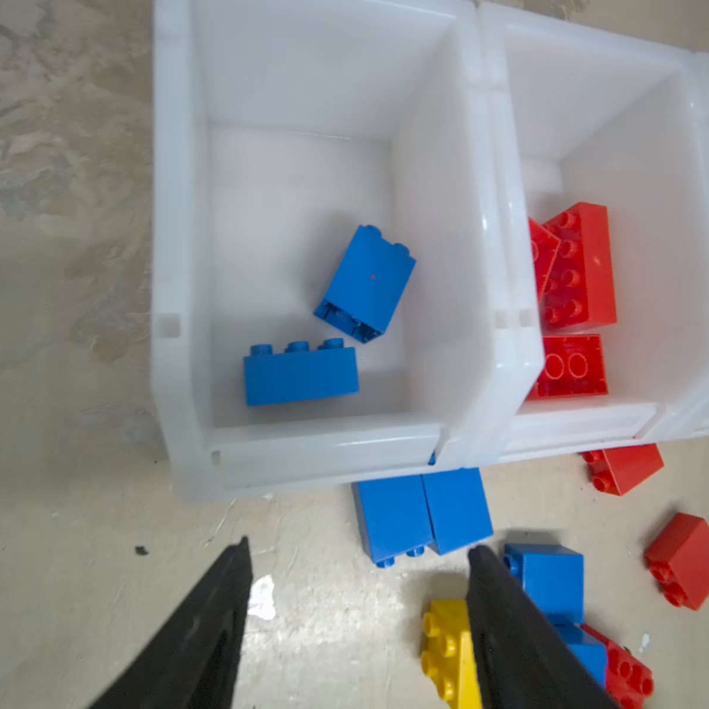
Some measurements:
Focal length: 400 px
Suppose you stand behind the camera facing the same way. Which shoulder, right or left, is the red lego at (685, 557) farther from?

Left.

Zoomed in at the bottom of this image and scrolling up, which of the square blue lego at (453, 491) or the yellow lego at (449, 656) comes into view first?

The yellow lego.

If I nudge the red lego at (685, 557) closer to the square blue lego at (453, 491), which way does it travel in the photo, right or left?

Left.

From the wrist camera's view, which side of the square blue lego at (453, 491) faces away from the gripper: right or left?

Right.

